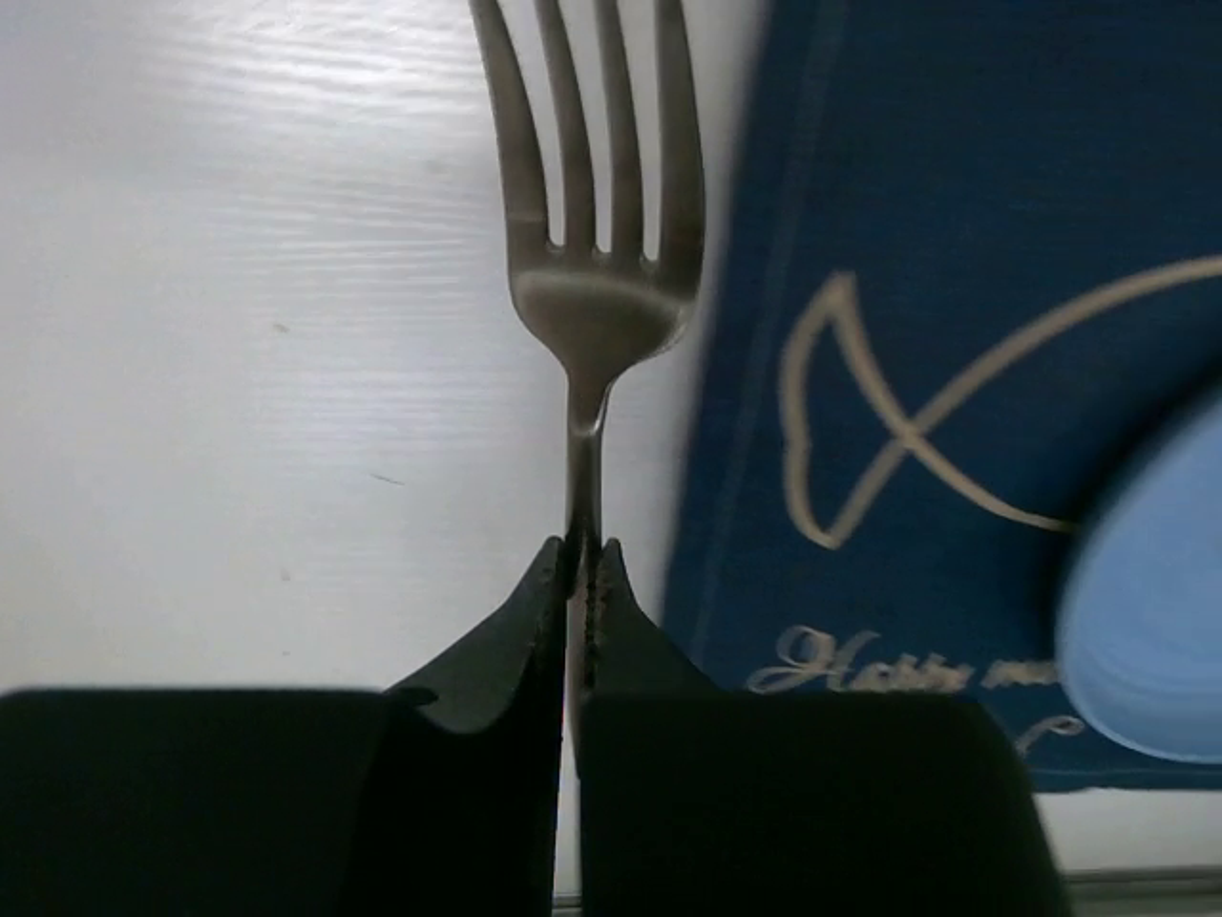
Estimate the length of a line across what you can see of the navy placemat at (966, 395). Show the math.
True size ≈ 16.0 cm
Edge pixels: (703, 395), (1190, 395)
Size in the image = 1190 − 703 = 487 px
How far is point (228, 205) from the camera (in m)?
0.19
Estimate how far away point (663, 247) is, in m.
0.20
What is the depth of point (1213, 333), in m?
0.23
